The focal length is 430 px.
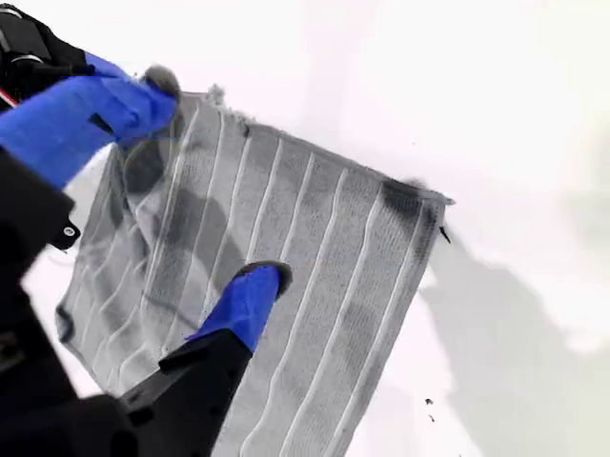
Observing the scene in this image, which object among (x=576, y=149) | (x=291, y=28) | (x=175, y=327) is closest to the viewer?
(x=576, y=149)

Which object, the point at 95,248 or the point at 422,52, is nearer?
the point at 422,52

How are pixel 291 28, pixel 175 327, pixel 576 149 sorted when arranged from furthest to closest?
pixel 175 327, pixel 291 28, pixel 576 149

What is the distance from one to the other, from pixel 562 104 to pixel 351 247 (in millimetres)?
112

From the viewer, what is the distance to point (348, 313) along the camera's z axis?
242 mm

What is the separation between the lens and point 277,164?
0.804 ft

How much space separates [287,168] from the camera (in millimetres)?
242

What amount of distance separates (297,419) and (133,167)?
0.211 meters

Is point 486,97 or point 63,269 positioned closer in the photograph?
point 486,97

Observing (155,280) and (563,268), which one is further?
(155,280)

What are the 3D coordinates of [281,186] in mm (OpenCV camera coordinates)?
(-15, -24, 245)

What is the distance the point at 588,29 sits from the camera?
0.160m

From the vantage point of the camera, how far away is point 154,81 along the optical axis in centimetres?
29.1

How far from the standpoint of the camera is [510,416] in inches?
7.76

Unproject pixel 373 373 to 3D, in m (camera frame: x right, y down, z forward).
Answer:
(0.036, 0.081, 0.240)

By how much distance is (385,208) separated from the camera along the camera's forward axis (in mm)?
213

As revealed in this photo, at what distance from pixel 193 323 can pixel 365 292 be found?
0.460ft

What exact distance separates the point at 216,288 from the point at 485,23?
0.704 feet

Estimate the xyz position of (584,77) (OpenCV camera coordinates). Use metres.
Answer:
(0.104, -0.057, 0.162)

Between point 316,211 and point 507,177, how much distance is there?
96mm

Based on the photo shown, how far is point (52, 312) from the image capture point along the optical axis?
1.426 ft

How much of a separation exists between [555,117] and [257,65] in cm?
15.4

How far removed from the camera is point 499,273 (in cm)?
18.8
